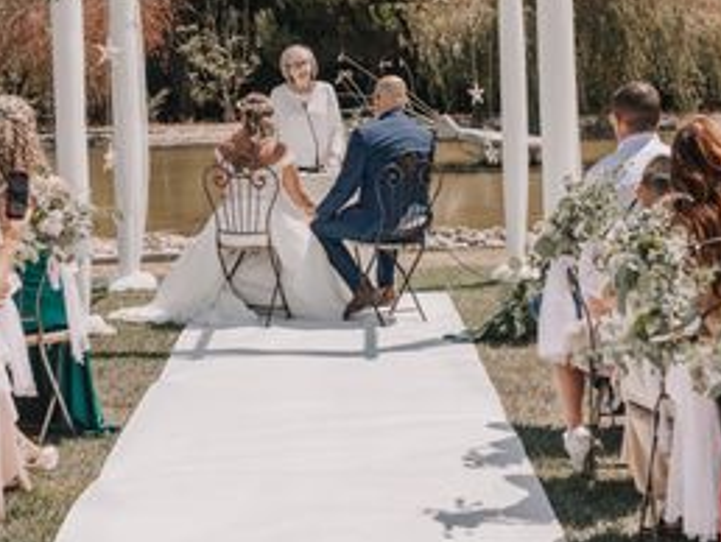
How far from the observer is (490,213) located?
67.0 ft

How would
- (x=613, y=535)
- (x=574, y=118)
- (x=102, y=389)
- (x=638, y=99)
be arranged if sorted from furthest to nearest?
1. (x=574, y=118)
2. (x=102, y=389)
3. (x=638, y=99)
4. (x=613, y=535)

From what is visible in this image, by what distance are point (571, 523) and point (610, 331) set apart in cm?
94

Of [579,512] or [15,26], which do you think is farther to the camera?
[15,26]

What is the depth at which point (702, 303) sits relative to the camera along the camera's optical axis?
471cm

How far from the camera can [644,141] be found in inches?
290

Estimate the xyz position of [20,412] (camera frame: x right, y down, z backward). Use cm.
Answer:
(-161, 67, -783)

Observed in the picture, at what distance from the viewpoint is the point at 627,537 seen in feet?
19.9

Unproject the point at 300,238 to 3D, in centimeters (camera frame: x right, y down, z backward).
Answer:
(-39, -21, -1087)

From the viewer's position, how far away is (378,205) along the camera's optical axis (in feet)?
34.1

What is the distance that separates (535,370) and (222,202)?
8.22 ft

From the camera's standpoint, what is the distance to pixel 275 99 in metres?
11.5

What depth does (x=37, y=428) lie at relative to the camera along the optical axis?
308 inches

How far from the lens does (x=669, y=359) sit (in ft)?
16.3

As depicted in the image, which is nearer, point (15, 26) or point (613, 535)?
point (613, 535)

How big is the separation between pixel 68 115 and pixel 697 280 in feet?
22.1

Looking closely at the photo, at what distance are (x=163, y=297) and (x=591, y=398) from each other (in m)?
4.57

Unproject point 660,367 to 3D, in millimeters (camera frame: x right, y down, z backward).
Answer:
(890, 285, -4966)

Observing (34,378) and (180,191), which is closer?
(34,378)

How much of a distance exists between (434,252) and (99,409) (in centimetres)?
713

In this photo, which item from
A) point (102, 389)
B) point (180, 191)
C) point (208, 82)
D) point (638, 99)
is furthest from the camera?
point (208, 82)

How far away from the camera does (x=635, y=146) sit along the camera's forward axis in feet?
24.1

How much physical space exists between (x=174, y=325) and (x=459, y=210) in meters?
10.3
